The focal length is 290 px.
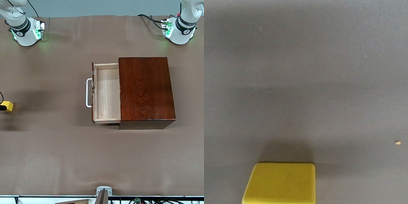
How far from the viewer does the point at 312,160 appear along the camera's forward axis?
0.23 metres

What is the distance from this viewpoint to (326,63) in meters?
0.20

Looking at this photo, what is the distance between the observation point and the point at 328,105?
8.25 inches

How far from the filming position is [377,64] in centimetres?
19.8

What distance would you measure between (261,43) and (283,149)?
82 mm

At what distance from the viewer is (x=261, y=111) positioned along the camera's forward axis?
0.700 ft

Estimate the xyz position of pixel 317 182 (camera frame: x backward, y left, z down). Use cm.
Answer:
(-23.3, -0.9, 6.6)

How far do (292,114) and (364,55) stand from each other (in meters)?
0.07

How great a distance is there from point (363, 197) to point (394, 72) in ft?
0.35

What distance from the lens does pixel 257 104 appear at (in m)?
0.21

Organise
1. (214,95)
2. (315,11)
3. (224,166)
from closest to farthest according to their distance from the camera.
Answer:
1. (315,11)
2. (214,95)
3. (224,166)

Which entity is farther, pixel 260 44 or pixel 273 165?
pixel 273 165

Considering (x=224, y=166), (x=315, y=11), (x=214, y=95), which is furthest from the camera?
(x=224, y=166)

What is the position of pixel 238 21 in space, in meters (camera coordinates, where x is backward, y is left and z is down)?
(-0.192, 0.045, -0.054)

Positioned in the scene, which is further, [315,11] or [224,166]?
[224,166]

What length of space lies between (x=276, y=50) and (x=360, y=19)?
0.193 feet

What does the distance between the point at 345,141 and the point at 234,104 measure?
8.9cm

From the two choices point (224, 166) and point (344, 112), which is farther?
point (224, 166)

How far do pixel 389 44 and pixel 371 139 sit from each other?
0.232ft

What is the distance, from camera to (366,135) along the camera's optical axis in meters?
0.22

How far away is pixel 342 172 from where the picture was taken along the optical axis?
22.9 cm

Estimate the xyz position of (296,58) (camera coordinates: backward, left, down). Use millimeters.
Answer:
(-199, 7, -29)

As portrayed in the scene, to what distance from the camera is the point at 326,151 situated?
0.731ft
